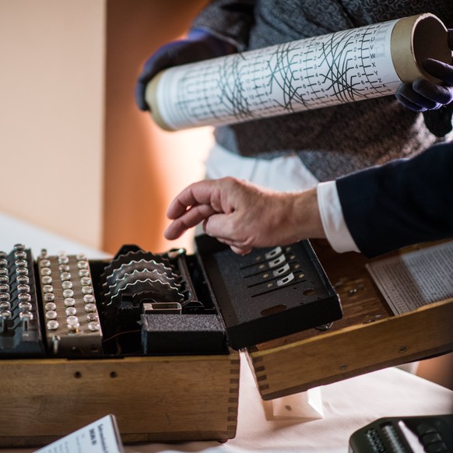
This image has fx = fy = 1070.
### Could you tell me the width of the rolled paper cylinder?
Approx. 0.08 m.

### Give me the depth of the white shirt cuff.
Approx. 1.16 m.

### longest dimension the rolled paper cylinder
Approx. 0.37 m.

